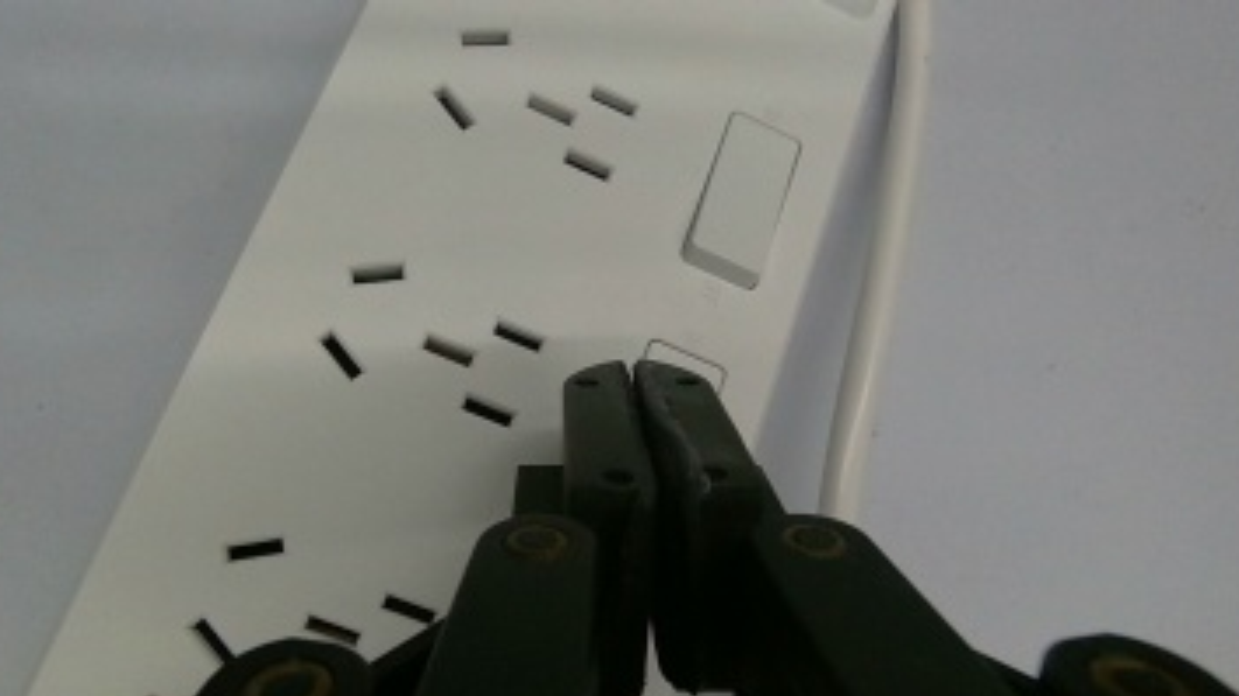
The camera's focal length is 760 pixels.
### Which of the power strip or the white rocker switch survives longer if the picture is cropped downward from its top?
the power strip

### Going to the power strip after the white rocker switch, would the gripper head right or left?
left

### A vertical line sweeps across the photo from left to right. Which does it reach last, the power strip or the white rocker switch?
the white rocker switch

